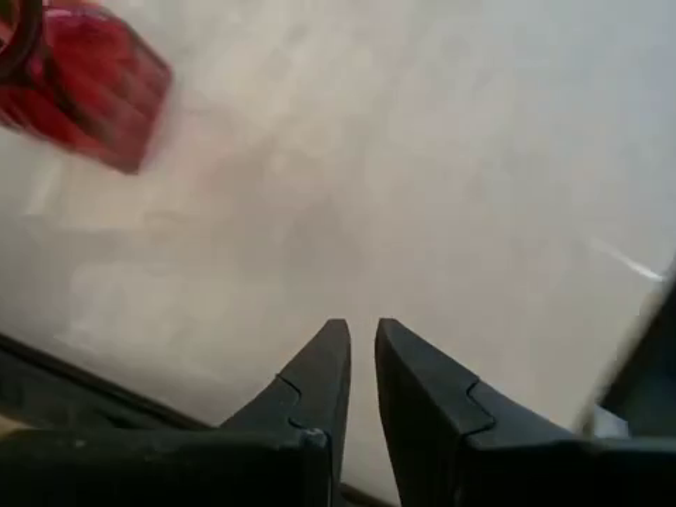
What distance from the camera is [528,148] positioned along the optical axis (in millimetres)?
256

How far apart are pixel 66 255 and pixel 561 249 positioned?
0.265m

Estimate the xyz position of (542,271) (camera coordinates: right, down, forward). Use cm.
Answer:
(11.8, 1.0, 27.2)

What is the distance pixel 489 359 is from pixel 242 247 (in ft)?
0.520

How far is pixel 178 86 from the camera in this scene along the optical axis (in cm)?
20.5

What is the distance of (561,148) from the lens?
0.261 m

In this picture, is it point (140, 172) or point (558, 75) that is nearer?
point (140, 172)

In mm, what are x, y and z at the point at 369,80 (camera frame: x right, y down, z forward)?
(15, -85, 228)

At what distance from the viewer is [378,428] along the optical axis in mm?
263

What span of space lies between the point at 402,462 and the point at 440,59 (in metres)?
0.211

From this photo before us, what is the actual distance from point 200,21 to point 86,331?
0.156 m

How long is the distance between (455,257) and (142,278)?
0.540ft

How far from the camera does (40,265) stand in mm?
203

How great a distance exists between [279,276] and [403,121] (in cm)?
10.1

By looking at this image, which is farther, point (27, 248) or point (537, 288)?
point (537, 288)

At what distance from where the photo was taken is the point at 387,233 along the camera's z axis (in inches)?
9.60

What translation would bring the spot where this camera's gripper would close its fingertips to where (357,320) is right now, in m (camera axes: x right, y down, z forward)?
(0.008, 0.016, 0.138)

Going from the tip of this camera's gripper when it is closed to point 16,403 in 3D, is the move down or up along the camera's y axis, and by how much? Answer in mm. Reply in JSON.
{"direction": "down", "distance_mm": 50}

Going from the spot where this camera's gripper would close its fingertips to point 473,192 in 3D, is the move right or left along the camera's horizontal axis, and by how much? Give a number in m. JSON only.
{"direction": "right", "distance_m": 0.071}

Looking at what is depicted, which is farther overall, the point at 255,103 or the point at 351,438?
the point at 351,438

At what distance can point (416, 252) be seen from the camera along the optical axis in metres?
0.250

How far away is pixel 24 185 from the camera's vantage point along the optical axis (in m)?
0.195

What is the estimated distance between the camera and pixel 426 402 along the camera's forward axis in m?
0.066

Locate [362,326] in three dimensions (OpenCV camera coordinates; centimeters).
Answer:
(1.3, 3.9, 24.9)

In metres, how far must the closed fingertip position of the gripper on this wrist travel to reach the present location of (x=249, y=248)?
0.128
